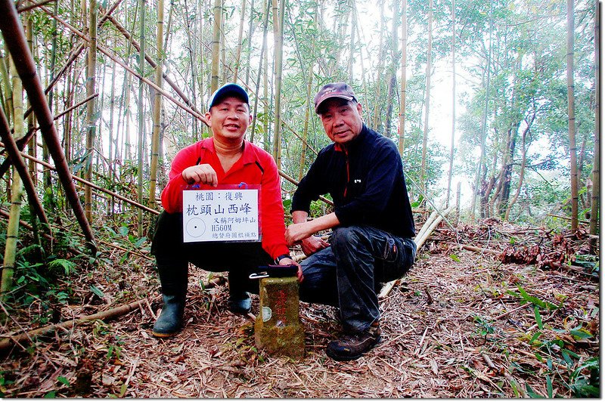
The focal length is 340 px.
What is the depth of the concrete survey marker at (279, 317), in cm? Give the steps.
Edges: (276, 277), (280, 355)
Physical size across the line of sight ≈ 35.7 cm
Size in pixels = sqrt((280 - 276)^2 + (355 - 277)^2) = 78 px
Distance = focal length * physical size / size in pixels = 340 * 35.7 / 78 = 155.6 cm
